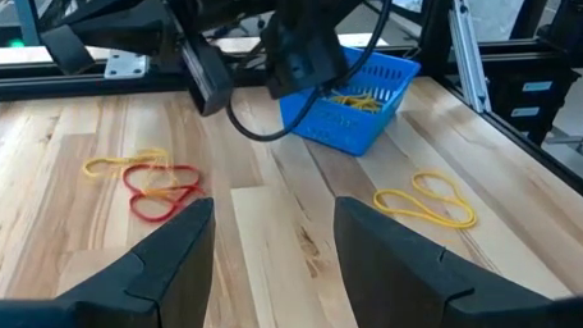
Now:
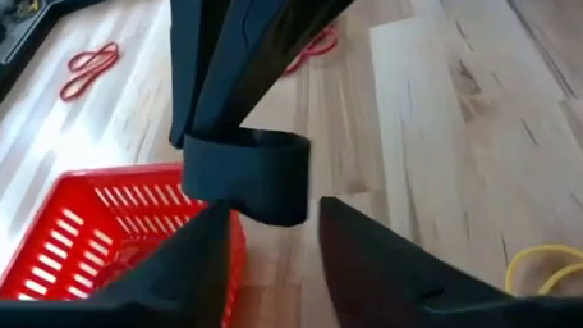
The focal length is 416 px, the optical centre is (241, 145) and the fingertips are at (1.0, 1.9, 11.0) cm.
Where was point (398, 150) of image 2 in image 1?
[266, 299]
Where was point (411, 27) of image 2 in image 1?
[262, 193]
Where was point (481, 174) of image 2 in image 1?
[329, 321]
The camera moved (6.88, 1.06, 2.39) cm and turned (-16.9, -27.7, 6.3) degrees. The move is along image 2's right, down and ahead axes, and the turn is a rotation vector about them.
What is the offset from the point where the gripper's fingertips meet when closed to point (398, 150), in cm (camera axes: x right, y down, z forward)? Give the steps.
In image 1: (266, 299)
Lens distortion: small
Without the rotation = (266, 299) rotated by (16.9, 27.7, -6.3) degrees = (496, 166)
Disparity in x = 496 - 398 = 98 px
Pixels from centre = 496 - 241 = 255 px
Depth = (focal length * move right - pixels from centre * move ahead) / disparity = (416 * 6.88 - 255 * 2.39) / 98 = (2862.08 - 609.45) / 98 = 2252.63 / 98 = 23.0 cm
Right of the camera = (x - centre x) * depth / focal length = (398 - 241) * 23.0 / 416 = 8.7 cm
Down from the camera = (y - centre y) * depth / focal length = (150 - 145) * 23.0 / 416 = 0.3 cm
From the fingertips = (right, down, depth) - fingertips = (8.7, 0.3, 23.0) - (1.0, 1.9, 11.0) = (7.7, -1.6, 12.0) cm
Between the fingers? no
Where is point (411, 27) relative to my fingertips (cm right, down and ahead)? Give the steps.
In image 1: (262, 193)
Lens distortion: small
Without the rotation = (262, 193) rotated by (16.9, 27.7, -6.3) degrees = (489, 49)
Disparity in x = 489 - 411 = 78 px
Pixels from centre = 489 - 241 = 248 px
Depth = (focal length * move right - pixels from centre * move ahead) / disparity = (416 * 6.88 - 248 * 2.39) / 78 = (2862.08 - 592.72) / 78 = 2269.36 / 78 = 29.1 cm
Right of the camera = (x - centre x) * depth / focal length = (411 - 241) * 29.1 / 416 = 11.9 cm
Down from the camera = (y - centre y) * depth / focal length = (27 - 145) * 29.1 / 416 = -8.3 cm
From the fingertips = (right, down, depth) - fingertips = (11.9, -8.3, 29.1) - (1.0, 1.9, 11.0) = (10.9, -10.2, 18.1) cm
Between the fingers? no
